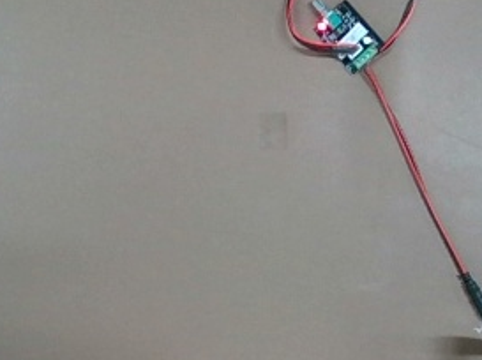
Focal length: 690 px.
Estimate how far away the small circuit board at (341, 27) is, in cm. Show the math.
Actual size ≈ 6.5 cm
Edges: (318, 0), (370, 62)
Size in the image = √((370 - 318)² + (62 - 0)²) = 81 px
Depth = focal length × actual size / size in the image = 690 × 6.5 / 81 = 55.4 cm
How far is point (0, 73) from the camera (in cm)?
54.0
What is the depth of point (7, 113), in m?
0.544
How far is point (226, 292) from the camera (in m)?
0.572
